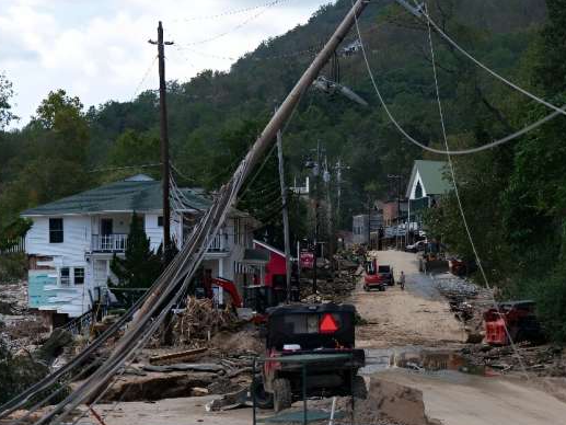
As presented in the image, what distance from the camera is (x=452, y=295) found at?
74.2m

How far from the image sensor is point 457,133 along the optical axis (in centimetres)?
7230

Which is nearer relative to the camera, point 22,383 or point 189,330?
point 22,383

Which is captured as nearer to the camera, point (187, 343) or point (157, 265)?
point (187, 343)

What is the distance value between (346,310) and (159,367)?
13083mm

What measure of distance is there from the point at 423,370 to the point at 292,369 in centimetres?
1362

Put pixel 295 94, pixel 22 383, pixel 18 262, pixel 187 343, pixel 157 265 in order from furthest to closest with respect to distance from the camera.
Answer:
pixel 157 265, pixel 187 343, pixel 18 262, pixel 22 383, pixel 295 94

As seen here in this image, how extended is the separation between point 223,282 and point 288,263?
3282 millimetres

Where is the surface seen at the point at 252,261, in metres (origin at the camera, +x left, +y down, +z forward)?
(2.00, 3.18, 73.27)

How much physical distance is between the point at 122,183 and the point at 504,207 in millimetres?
31668

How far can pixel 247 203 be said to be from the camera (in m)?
78.3

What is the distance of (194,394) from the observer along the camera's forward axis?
33.3 meters

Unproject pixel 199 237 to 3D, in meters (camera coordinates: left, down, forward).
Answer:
(1.55, 0.46, 20.91)

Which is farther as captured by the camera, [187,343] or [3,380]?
[187,343]

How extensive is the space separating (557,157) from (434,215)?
2922 centimetres

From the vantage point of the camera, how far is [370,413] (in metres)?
22.0

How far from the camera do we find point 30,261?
220ft

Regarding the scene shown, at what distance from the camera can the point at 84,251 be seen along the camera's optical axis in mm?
64231

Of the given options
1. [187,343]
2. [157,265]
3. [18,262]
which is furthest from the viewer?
[157,265]

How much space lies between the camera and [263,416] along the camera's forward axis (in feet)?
80.4

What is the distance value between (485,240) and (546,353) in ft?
51.7

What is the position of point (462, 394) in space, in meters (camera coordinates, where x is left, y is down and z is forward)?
(-4.99, 5.07, 31.14)

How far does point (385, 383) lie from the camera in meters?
22.9
